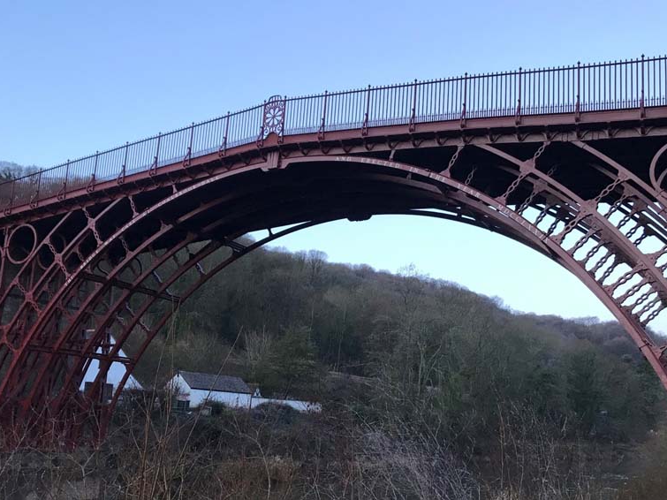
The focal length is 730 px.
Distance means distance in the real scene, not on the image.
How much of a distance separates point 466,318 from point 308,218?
2479cm

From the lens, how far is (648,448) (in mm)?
30163

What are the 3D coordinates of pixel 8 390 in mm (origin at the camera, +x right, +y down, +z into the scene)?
(-8411, 3651, 19325)

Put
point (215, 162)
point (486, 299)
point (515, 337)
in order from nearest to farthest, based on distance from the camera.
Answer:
point (215, 162) < point (515, 337) < point (486, 299)

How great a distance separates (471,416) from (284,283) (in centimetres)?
3029

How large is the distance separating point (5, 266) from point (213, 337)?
26442mm

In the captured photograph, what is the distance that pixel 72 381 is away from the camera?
66.3 feet

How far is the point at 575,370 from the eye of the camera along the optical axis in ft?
137

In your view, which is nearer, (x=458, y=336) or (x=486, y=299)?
(x=458, y=336)

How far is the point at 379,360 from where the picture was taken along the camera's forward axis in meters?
37.8

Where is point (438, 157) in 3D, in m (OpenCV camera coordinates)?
(1.96, -1.72, 13.55)

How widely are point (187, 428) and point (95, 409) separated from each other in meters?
4.99

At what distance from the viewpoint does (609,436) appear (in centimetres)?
4111

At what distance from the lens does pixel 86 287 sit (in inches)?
904

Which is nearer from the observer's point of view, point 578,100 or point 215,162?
point 578,100

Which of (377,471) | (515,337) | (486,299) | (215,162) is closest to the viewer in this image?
(377,471)

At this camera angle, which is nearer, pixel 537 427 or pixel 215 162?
pixel 537 427

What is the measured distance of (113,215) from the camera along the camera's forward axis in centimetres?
1969

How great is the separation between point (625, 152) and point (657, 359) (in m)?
3.64

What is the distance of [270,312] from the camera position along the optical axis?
53168mm

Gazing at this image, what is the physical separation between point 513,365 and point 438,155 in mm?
28378

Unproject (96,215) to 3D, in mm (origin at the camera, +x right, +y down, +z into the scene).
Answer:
(-6165, -887, 19348)

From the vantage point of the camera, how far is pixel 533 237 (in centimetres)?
1179
